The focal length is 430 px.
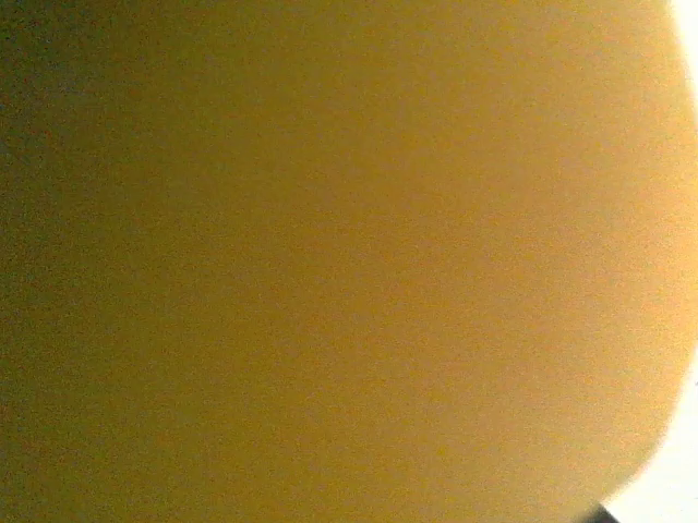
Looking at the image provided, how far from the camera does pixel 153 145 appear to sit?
18mm

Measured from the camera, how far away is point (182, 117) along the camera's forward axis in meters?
0.018

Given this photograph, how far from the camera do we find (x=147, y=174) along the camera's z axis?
0.060 feet

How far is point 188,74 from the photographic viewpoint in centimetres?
1.8

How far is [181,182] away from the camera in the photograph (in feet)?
0.061

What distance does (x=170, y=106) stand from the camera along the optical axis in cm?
1.8

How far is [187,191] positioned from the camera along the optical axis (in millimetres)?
19
